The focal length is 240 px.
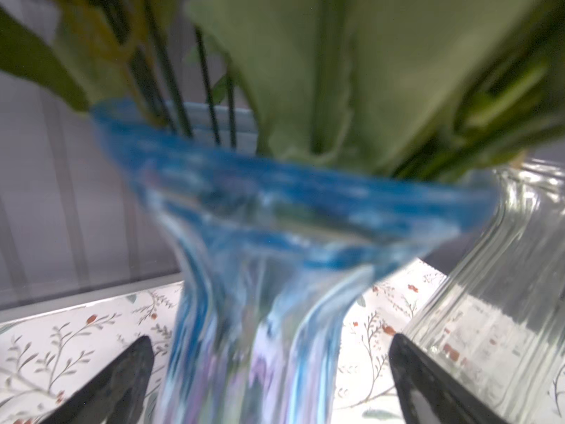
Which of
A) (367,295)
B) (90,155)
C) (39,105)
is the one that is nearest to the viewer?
(39,105)

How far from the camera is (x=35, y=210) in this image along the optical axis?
0.234m

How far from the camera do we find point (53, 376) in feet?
0.632

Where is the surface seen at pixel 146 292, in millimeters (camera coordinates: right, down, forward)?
(-170, 94, 286)

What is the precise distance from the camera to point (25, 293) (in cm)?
25.8

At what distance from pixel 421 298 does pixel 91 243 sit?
465mm

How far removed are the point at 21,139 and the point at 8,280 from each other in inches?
5.88

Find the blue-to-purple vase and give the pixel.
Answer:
[261, 293]

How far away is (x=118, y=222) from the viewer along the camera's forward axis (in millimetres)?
283

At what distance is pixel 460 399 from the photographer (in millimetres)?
65

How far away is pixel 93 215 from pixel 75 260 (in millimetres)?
61

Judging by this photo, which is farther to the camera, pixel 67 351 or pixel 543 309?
pixel 67 351

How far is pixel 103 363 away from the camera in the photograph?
20.9 centimetres

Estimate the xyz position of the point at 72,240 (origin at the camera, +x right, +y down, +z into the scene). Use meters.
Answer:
(-0.245, 0.031, 0.264)

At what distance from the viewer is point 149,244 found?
1.032 ft

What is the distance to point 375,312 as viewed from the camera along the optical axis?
0.333 meters

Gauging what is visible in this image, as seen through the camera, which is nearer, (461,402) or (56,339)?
(461,402)

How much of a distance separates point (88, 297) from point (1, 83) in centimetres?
21.1
